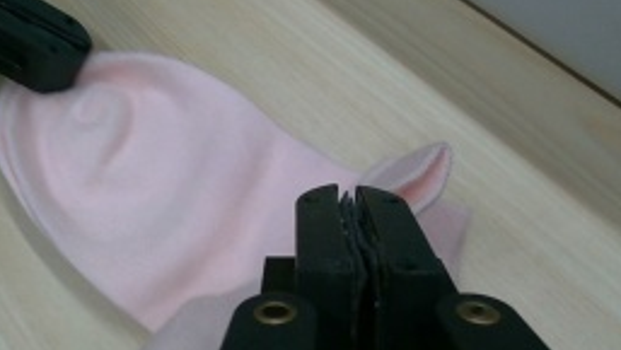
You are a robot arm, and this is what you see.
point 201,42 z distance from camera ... 0.22 metres
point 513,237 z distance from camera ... 0.17 metres
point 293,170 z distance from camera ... 0.19 metres
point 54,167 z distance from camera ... 0.19 metres
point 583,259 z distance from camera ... 0.17 metres
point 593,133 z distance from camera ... 0.19 metres
